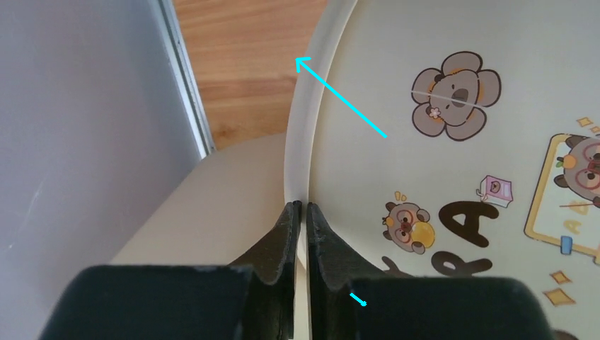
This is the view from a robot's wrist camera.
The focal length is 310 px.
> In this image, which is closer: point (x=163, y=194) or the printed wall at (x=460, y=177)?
Should be the printed wall at (x=460, y=177).
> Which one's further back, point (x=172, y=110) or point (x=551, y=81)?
Point (x=172, y=110).
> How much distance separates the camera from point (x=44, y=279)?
I'd estimate 234 mm.
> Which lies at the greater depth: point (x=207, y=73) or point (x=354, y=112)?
Point (x=207, y=73), it's more distant.
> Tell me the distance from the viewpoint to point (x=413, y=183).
It's about 136 mm away.
